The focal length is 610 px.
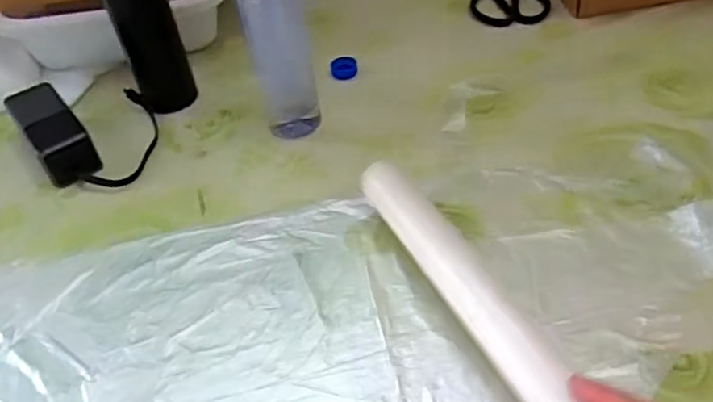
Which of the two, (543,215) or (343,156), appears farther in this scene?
(343,156)

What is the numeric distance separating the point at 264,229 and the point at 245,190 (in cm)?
5.6

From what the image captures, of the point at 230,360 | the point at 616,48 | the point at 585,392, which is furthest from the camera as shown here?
the point at 616,48

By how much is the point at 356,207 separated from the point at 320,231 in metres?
0.041

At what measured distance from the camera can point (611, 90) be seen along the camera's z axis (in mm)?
642

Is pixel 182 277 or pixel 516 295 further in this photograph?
pixel 182 277

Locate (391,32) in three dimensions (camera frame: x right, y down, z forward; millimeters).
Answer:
(44, -210, 762)

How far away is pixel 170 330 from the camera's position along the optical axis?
1.621 feet

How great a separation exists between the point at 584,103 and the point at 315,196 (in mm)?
296

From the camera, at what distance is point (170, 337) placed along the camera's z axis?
19.26 inches

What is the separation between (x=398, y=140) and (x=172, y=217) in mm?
239

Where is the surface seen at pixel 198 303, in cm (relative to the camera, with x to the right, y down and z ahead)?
(-13.3, 8.6, 51.2)

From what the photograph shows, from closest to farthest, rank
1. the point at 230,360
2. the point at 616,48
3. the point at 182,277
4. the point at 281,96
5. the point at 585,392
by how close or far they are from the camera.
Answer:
the point at 585,392 < the point at 230,360 < the point at 182,277 < the point at 281,96 < the point at 616,48

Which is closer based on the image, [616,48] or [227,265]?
[227,265]

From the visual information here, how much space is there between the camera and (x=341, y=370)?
0.455 meters

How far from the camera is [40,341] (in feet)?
1.636

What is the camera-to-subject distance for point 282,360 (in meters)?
0.467

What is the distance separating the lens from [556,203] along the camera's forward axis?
1.777ft

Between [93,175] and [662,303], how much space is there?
1.769 ft

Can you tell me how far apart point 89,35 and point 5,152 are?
0.644 ft

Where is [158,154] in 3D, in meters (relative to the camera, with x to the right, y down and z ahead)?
(-0.211, -0.049, 0.649)

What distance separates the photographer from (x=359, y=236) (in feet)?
1.782

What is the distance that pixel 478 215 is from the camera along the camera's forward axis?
541mm
